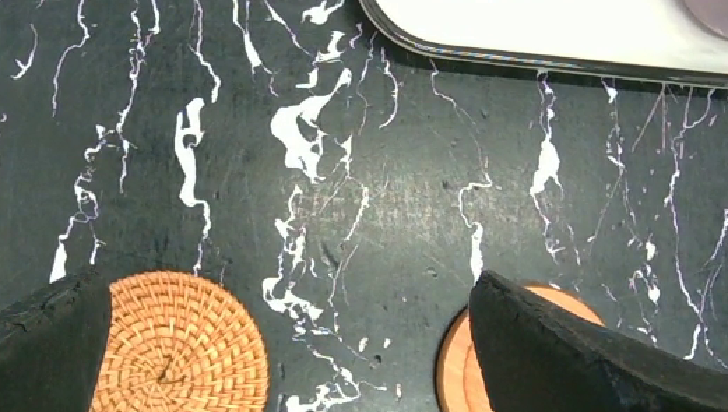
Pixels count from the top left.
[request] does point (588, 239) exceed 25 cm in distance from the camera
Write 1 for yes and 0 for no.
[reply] 1
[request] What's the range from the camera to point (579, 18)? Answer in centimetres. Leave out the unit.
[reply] 32
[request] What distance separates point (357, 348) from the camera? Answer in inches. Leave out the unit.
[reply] 11
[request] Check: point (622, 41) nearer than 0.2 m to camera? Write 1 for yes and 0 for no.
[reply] 0
